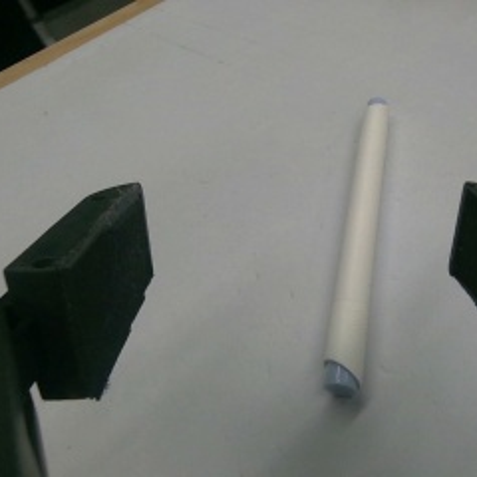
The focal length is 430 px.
the white marker pen at (360, 247)_width (cm):
1.2
the white marker pen at (360, 247) observed depth (cm):
16.8
